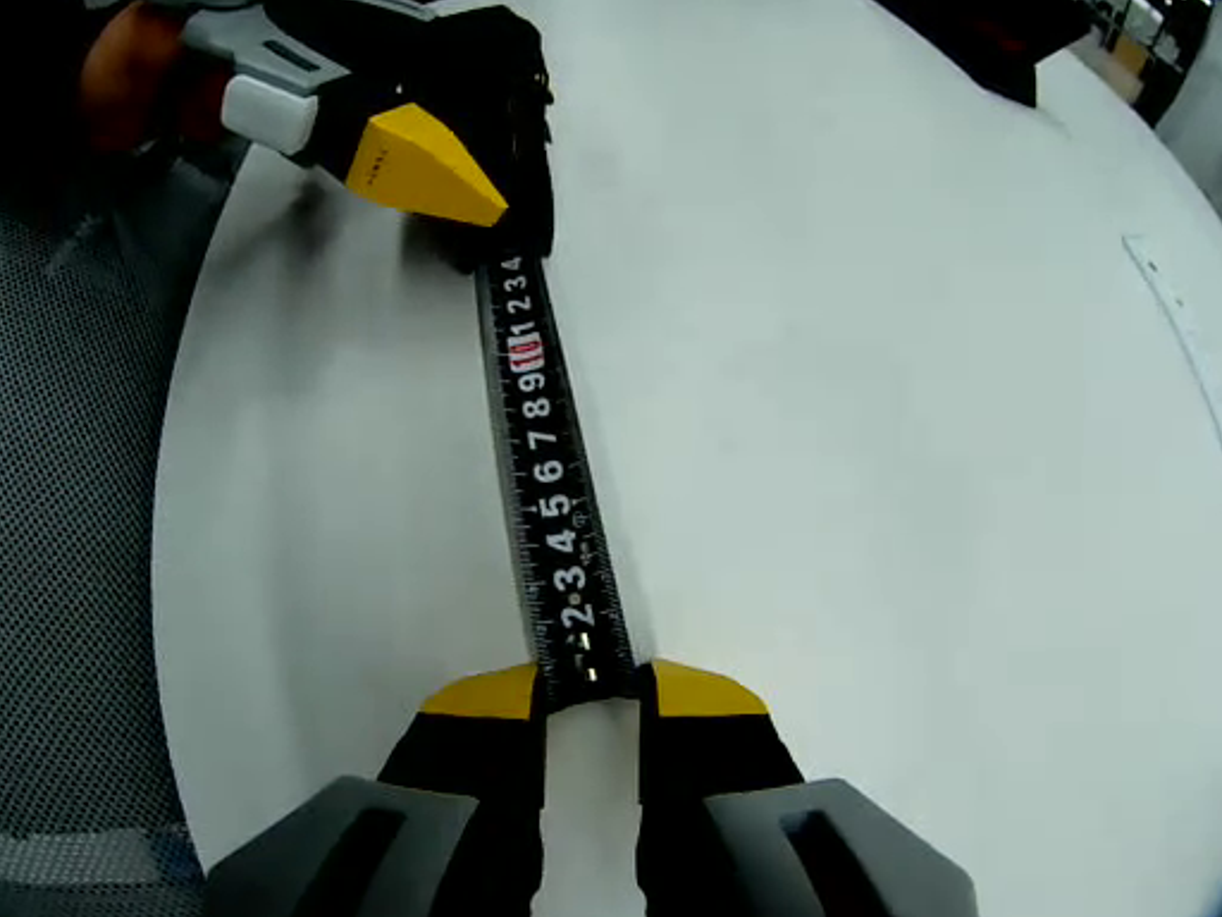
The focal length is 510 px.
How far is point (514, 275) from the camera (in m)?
0.169
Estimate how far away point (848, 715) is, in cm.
11.1
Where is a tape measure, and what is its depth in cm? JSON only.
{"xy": [569, 593], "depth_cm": 11.4}
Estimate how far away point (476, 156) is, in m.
0.154
